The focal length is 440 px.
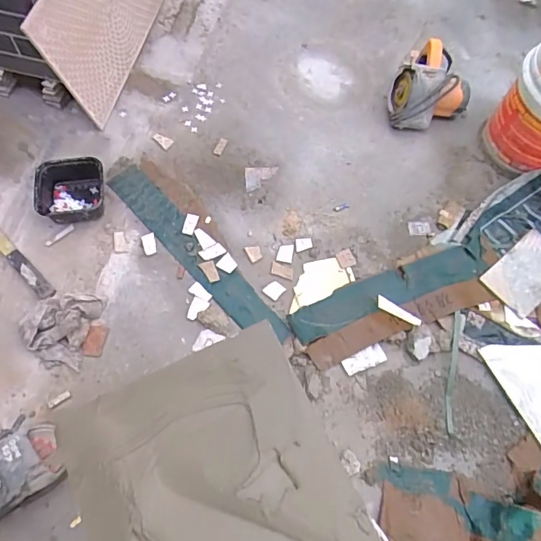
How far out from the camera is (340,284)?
3.435 feet

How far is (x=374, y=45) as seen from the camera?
4.712 ft

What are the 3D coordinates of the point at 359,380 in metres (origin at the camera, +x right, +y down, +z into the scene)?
(0.195, 0.242, 0.964)

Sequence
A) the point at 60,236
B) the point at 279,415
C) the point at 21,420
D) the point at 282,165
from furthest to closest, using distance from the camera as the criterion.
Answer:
the point at 282,165 > the point at 60,236 > the point at 21,420 > the point at 279,415

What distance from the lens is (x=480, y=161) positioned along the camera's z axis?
1.235 metres

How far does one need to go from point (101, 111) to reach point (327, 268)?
0.746 meters

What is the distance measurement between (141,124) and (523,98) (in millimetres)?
985

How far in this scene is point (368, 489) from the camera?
883 mm

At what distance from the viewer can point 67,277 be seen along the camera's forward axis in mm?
1017

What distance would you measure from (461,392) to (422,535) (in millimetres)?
299

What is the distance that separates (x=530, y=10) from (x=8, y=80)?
69.32 inches

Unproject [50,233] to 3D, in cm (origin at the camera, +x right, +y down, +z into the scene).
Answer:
(-52.0, -8.7, 104.2)

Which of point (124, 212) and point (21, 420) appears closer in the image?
point (21, 420)

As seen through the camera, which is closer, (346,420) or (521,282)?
(346,420)

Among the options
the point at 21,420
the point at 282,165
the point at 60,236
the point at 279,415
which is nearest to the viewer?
the point at 279,415

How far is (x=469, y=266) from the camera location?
1073mm

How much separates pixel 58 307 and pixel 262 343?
1.931 feet

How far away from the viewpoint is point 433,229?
113.0 cm

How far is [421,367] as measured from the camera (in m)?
0.986

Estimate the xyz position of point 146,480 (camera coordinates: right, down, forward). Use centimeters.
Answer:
(-14.3, 24.4, 51.1)

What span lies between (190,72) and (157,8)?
1.041 feet

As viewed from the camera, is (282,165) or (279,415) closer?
(279,415)

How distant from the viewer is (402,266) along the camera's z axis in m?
1.078
